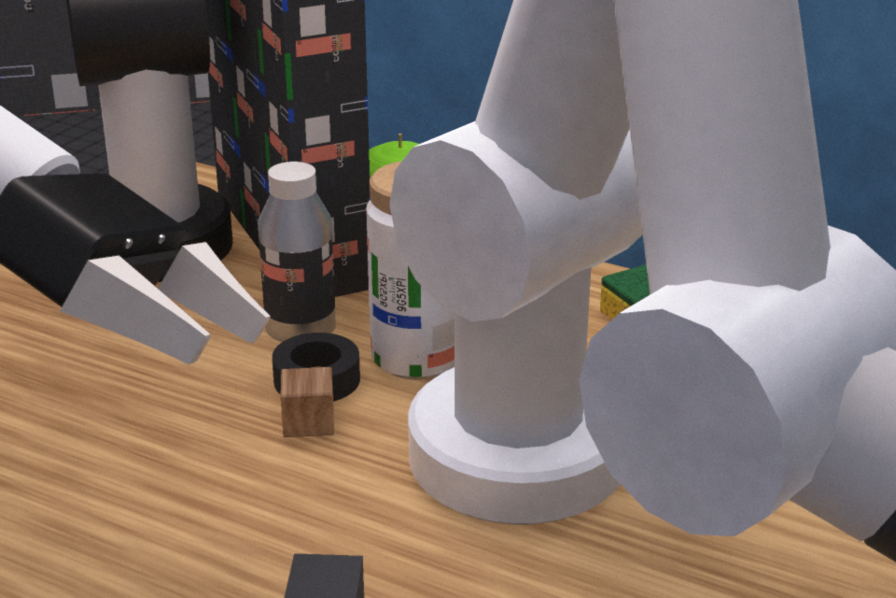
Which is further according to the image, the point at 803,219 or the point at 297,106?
the point at 297,106

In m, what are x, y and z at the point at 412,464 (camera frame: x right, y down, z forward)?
(-0.020, 0.094, 0.818)

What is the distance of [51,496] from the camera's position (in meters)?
0.809

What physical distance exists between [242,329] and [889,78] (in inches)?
28.81

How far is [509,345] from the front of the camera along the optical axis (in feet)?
2.488

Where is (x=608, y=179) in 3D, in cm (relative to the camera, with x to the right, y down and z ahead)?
(8.1, -6.0, 72.8)

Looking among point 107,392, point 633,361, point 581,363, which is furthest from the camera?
point 107,392

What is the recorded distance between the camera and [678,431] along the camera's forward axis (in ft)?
1.823

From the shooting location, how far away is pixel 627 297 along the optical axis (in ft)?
3.127

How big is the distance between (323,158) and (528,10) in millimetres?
318

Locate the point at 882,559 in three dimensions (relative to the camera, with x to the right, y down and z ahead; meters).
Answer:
(0.229, 0.137, 0.761)

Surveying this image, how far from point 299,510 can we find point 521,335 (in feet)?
0.529

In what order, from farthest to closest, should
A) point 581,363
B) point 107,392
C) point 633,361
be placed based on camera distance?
point 107,392 > point 581,363 > point 633,361

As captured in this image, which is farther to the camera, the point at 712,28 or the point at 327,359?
the point at 327,359

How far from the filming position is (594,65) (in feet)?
2.152

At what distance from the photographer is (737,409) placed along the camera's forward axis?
0.530 meters

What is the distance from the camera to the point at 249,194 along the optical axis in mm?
1061

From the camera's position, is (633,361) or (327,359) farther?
(327,359)

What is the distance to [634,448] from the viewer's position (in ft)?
1.889

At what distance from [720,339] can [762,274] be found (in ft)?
0.143

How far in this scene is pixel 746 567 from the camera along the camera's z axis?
756mm

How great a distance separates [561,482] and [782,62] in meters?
0.290

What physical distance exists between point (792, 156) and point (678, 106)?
4.9cm
